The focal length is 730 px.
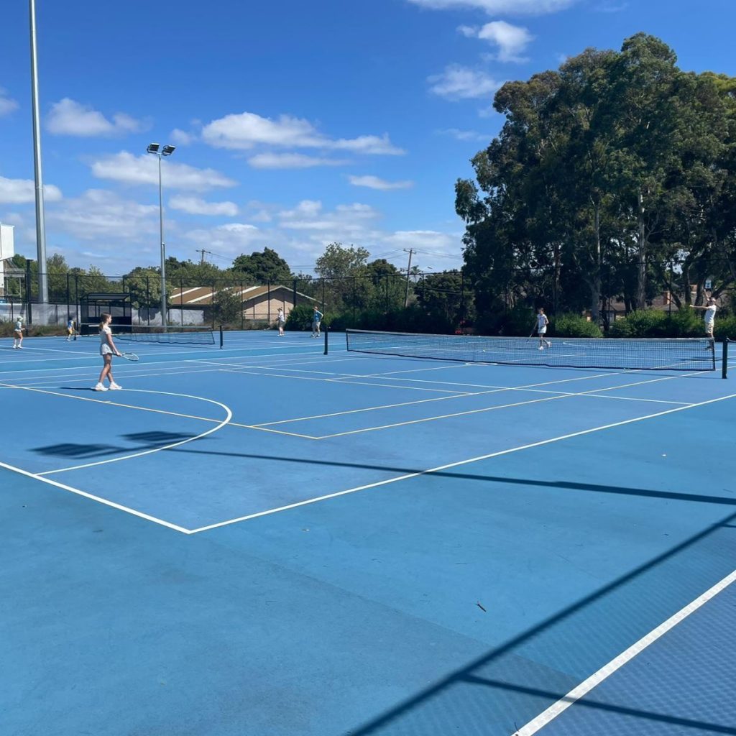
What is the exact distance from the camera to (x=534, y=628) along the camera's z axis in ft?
15.1

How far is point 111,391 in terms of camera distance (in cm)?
1678

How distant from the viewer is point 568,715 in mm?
3637

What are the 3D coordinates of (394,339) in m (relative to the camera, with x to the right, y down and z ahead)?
(1.40, -1.47, 37.62)

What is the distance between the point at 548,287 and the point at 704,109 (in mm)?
13038

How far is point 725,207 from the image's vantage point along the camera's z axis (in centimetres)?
3934

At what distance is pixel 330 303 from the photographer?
6406cm

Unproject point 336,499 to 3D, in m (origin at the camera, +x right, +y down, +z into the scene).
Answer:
(-0.33, 1.37, 7.55)

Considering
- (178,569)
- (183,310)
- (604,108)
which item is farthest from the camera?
(183,310)

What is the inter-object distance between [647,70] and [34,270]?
43.0 m

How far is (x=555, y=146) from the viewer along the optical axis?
4188cm

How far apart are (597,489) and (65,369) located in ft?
63.0

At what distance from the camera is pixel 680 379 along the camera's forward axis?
19219 millimetres

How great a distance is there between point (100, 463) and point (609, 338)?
29286mm

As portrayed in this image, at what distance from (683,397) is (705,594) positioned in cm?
1131

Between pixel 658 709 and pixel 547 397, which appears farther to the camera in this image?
pixel 547 397

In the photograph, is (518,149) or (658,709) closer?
(658,709)

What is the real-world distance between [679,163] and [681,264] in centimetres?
853

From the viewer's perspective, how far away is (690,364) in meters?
23.0

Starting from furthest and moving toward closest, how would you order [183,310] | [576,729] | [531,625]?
[183,310] → [531,625] → [576,729]

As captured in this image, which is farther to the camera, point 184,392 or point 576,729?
point 184,392

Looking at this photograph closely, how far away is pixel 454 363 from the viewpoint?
24.8 m

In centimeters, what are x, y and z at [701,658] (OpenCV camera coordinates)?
(193, 168, 420)
